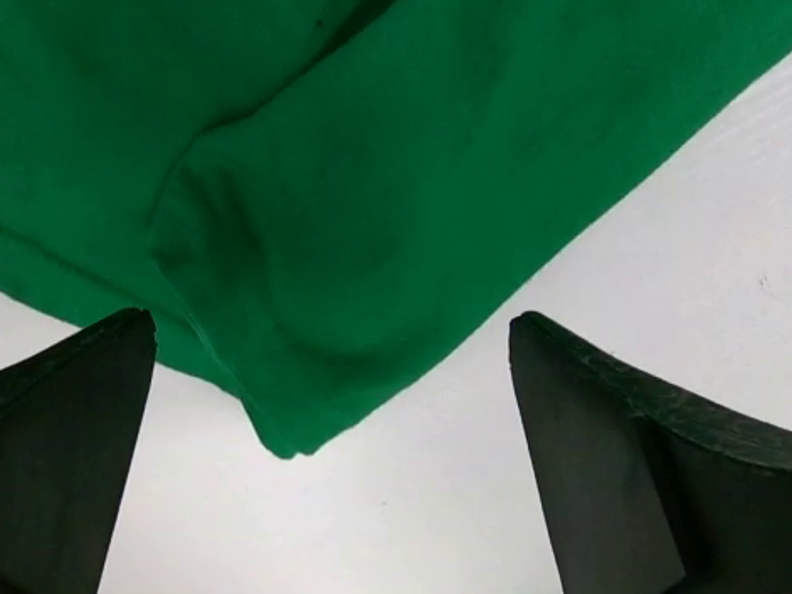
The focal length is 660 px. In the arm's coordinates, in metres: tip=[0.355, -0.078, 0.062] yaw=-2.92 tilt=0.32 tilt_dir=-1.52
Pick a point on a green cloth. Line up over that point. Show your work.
Green cloth: at (283, 91)
Spot straight below the gripper: (328, 218)
Gap right in the image ≈ -0.011 m
Gap up in the image ≈ 0.036 m
Image right, in the arm's axes = (cos(yaw), sin(yaw)) = (cos(-2.92), sin(-2.92)) = (-0.976, -0.220)
Image up, in the arm's axes = (-sin(yaw), cos(yaw)) = (0.220, -0.976)
Move = gap right * image right + gap up * image up = -0.011 * (-0.976, -0.220) + 0.036 * (0.220, -0.976) = (0.019, -0.033) m
New position = tip + move = (0.355, -0.078) + (0.019, -0.033) = (0.374, -0.111) m
Distance to move = sqrt(0.019^2 + (-0.033)^2) = 0.038 m
Lined up before moving (within 0.02 m)? 0.038 >= 0.02, so no
